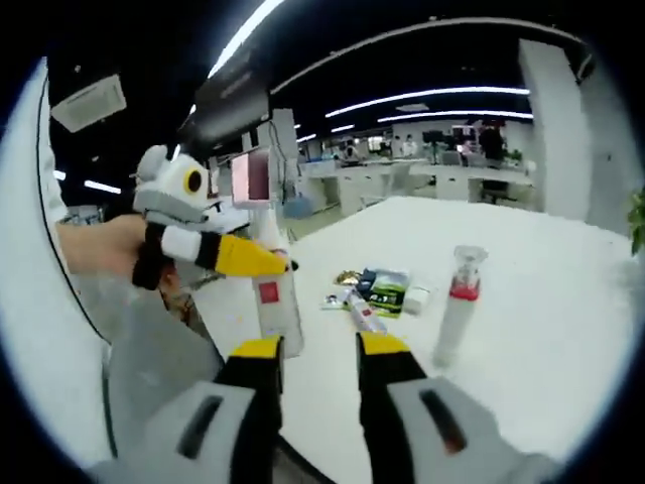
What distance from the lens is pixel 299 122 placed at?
200.85 inches

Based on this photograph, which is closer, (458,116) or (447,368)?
(447,368)

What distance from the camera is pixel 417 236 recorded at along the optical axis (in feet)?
2.077

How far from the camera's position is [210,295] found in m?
0.515

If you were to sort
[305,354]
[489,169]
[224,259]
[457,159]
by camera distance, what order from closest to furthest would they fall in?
[224,259] < [305,354] < [489,169] < [457,159]

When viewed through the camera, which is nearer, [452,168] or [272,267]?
[272,267]

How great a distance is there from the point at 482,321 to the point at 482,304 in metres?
0.048

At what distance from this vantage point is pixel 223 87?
59.2 cm

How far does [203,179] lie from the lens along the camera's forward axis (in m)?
0.196

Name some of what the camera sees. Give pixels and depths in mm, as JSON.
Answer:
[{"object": "red collar", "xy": [465, 292], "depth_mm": 181}]

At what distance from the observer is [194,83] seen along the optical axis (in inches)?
80.03

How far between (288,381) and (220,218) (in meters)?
0.735

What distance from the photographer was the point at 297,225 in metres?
3.520

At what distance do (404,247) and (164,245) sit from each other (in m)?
0.581

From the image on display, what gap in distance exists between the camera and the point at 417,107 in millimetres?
4427

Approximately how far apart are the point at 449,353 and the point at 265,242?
26.6 centimetres

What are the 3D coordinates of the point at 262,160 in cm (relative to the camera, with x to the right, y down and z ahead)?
(-21.8, -30.2, 73.5)

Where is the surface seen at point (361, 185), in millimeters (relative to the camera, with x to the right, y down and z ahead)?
(565, -773, 2818)
